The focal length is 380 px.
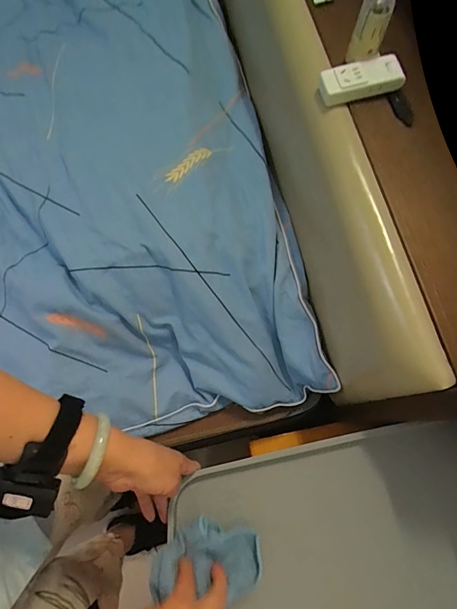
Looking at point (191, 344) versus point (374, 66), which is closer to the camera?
point (374, 66)

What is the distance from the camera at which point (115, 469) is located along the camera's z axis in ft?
1.184

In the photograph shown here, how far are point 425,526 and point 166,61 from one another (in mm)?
811

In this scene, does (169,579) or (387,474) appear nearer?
(169,579)

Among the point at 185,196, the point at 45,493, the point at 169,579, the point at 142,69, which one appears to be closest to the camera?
the point at 45,493

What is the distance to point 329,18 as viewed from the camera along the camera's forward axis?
514 millimetres

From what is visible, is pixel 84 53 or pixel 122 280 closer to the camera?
pixel 122 280

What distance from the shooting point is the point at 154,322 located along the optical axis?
1.986 feet

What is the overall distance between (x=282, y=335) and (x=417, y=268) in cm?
24.8

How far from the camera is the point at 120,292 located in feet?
1.925

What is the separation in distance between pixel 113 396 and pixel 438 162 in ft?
1.786

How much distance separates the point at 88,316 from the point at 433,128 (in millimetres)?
530

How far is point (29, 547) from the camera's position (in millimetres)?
449

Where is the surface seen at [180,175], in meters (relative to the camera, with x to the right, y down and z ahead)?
(-0.076, -0.202, 0.598)

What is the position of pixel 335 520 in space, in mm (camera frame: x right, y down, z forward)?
(145, 292, 515)

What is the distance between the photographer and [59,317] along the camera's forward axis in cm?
60.3

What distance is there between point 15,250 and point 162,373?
337 millimetres

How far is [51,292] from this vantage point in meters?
0.611

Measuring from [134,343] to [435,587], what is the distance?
516mm

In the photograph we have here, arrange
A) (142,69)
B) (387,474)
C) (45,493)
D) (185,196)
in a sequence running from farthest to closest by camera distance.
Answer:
(142,69)
(185,196)
(387,474)
(45,493)

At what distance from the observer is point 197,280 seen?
0.569 metres

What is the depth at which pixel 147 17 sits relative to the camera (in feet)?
2.446

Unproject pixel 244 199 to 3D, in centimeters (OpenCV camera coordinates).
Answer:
(2.5, -16.8, 61.0)
